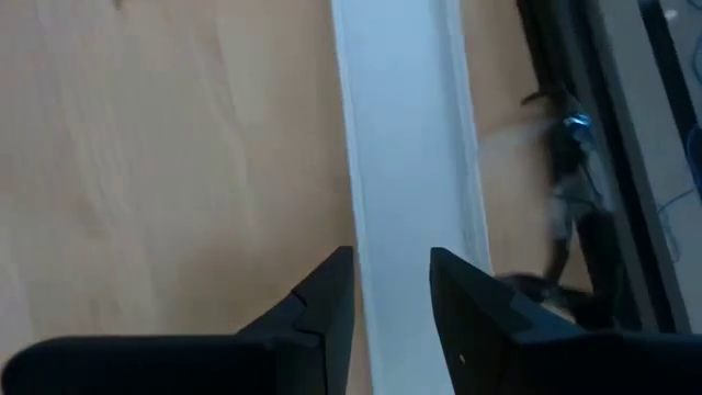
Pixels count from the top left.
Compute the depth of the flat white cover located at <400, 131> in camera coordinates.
15.1 cm
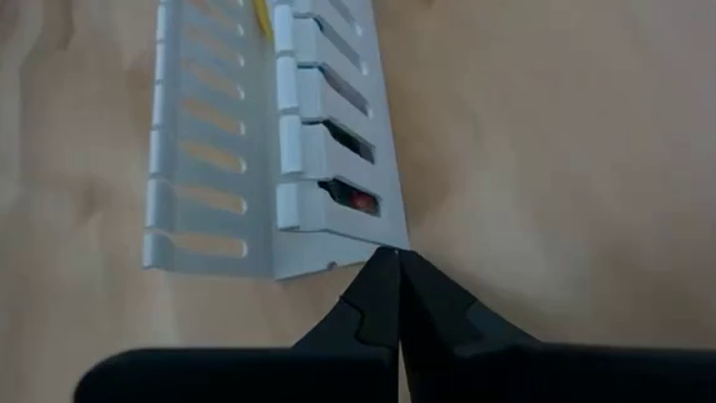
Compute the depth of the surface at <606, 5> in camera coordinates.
10.1 cm
